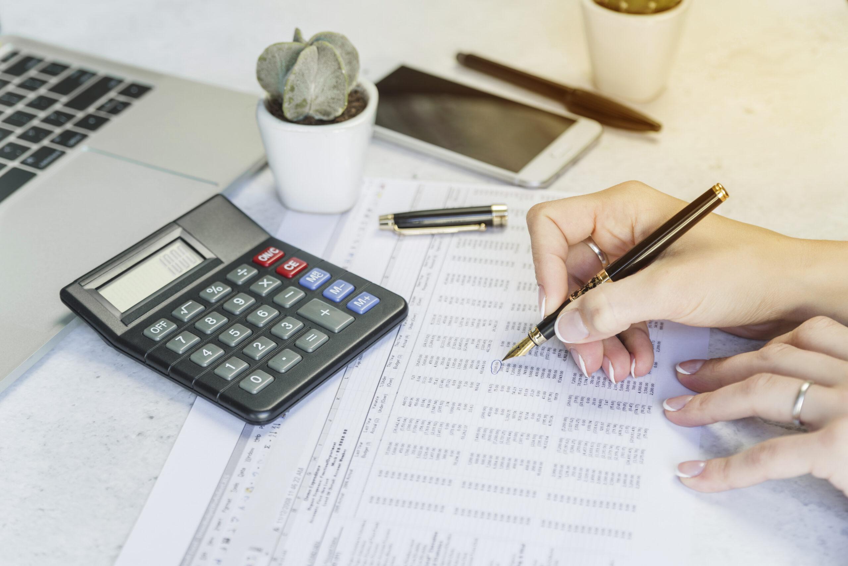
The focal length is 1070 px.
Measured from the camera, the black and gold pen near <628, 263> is 0.44 m away.
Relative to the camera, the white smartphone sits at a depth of 0.57 m.
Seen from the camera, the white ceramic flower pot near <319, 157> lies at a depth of 0.50 m.
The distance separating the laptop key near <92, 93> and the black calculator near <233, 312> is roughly 0.20 m.
